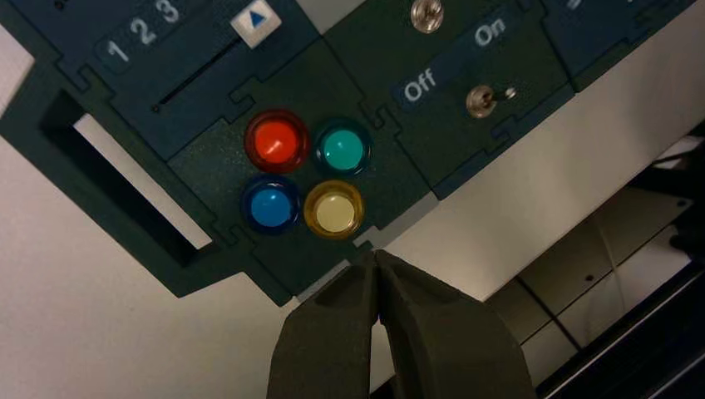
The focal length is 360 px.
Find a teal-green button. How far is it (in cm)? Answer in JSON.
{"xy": [343, 147], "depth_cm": 18.2}
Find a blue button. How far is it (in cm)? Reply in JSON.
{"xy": [270, 207], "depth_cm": 18.5}
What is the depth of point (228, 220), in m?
0.191
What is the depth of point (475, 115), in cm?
19.8
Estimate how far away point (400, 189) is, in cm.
20.2
